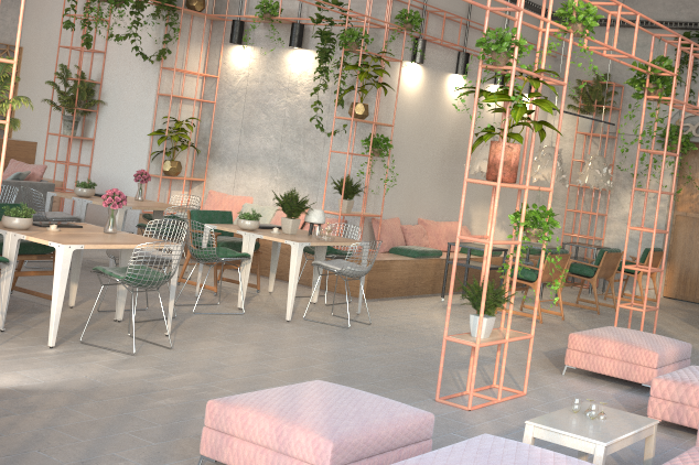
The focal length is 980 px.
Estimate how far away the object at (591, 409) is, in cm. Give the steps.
Edge pixels: (572, 406), (605, 413)
True span ≈ 20.6 cm
Span in pixels = √((605 − 572)² + (413 − 406)²) = 34 px
Distance from the camera = focal length × true span ÷ span in pixels = 980 × 20.6 ÷ 34 = 593.8 cm
